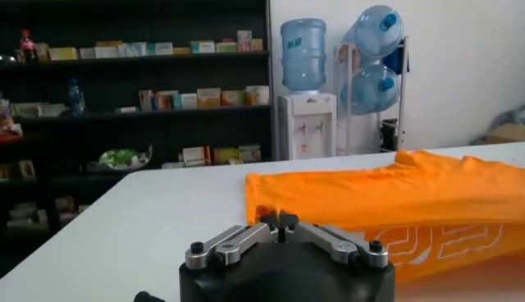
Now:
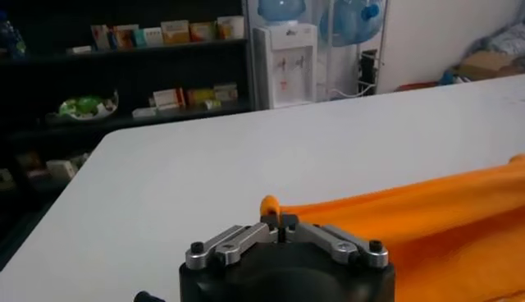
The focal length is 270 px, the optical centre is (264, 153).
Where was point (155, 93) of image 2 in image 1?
[184, 150]
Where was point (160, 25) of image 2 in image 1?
[196, 92]
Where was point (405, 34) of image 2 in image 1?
[426, 106]
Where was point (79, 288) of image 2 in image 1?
[68, 292]
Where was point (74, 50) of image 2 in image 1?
[121, 110]
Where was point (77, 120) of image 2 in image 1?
[113, 169]
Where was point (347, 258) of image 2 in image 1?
on the gripper
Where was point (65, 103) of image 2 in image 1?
[105, 154]
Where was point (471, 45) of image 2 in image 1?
[496, 118]
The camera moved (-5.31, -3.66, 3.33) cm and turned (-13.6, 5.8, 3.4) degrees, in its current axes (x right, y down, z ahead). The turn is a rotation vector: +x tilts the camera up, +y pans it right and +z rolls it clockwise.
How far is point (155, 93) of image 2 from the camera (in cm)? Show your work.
Same point in image 1: (184, 150)
Lens distortion: small
Without the rotation = (184, 150) rotated by (13.6, -5.8, -3.4) degrees = (148, 89)
Parallax in x = 148 − 155 = -7 px, too small to triangulate
Depth by eye ≈ 166.3 cm
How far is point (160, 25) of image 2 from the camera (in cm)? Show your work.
Same point in image 1: (196, 92)
Lens distortion: small
Without the rotation = (196, 92) rotated by (13.6, -5.8, -3.4) degrees = (152, 22)
Parallax in x = 152 − 160 = -8 px, too small to triangulate
Depth by eye ≈ 160.1 cm
